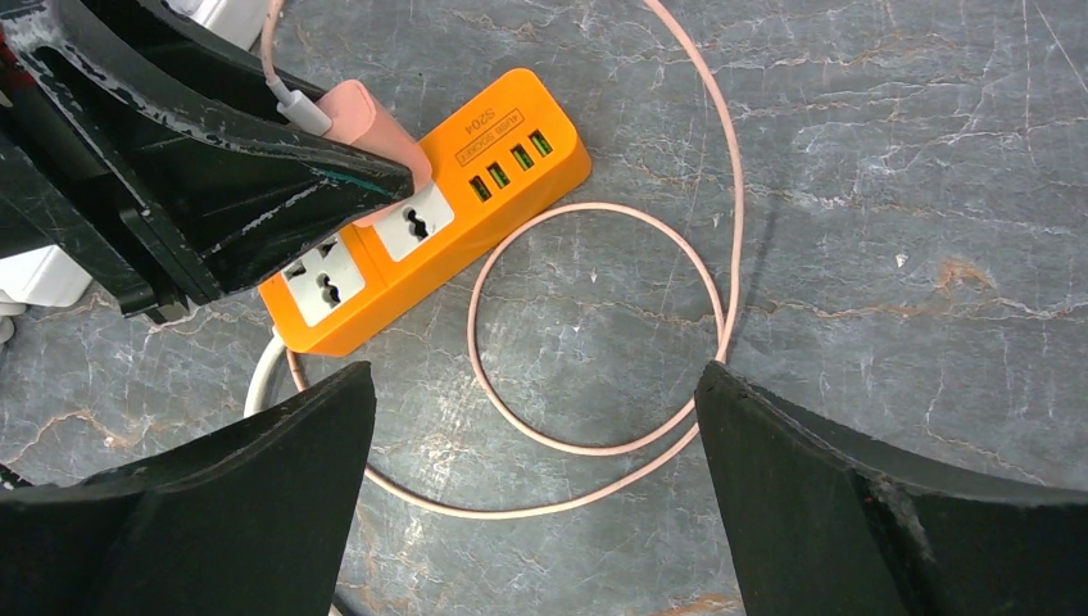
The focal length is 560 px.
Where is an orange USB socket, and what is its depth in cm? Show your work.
Pixel: (508, 157)
Opposite edges: (276, 324), (564, 113)
Size in the image = √((564 - 276)² + (324 - 113)²) = 357 px
Real size ≈ 15.6 cm
Depth = focal length × real size / size in the image = 560 × 15.6 / 357 = 24.5 cm
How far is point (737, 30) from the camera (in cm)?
24.5
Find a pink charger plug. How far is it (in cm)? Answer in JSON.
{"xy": [365, 128], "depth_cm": 19.3}
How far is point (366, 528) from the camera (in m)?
0.261
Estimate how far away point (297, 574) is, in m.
0.100
